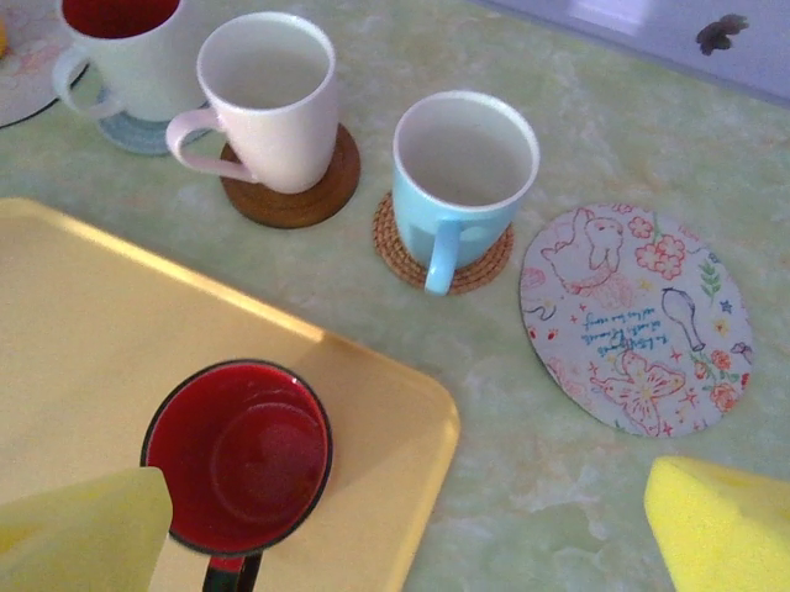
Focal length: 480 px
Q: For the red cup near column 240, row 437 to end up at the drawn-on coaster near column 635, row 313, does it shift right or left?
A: right
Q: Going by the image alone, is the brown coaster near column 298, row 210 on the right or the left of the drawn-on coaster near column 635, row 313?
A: left
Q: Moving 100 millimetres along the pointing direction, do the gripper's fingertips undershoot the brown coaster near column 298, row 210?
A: yes
